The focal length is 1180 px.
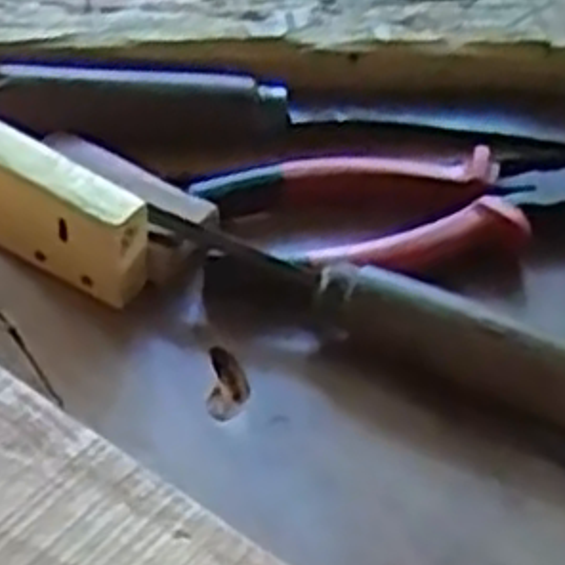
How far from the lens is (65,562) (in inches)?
14.29

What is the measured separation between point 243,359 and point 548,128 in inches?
7.43

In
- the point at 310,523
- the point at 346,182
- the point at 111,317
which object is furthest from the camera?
the point at 346,182

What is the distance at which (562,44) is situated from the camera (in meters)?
0.55

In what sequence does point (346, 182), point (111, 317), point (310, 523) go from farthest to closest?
point (346, 182) → point (111, 317) → point (310, 523)

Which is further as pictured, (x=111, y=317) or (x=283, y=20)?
(x=283, y=20)

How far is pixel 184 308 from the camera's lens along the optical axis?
46.1cm

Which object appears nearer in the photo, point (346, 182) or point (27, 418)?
point (27, 418)

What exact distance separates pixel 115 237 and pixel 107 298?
3.1 cm

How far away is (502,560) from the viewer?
382 millimetres

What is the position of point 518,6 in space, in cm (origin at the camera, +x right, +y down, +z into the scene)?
(11.1, -12.9, 56.7)

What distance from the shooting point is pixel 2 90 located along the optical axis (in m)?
0.50

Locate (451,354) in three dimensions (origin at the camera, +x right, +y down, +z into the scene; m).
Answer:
(0.061, 0.026, 0.425)

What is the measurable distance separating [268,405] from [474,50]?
0.20 metres

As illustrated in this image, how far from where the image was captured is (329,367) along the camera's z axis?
1.461 ft

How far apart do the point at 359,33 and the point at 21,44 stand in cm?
15.0

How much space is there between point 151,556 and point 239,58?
0.794 ft

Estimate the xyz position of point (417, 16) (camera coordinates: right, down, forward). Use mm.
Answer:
(62, -122, 553)

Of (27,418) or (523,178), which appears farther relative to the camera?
(523,178)

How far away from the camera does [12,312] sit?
45.4cm

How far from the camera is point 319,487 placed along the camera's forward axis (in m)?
0.41

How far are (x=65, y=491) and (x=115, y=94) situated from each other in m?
0.19

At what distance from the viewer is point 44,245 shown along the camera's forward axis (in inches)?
17.95
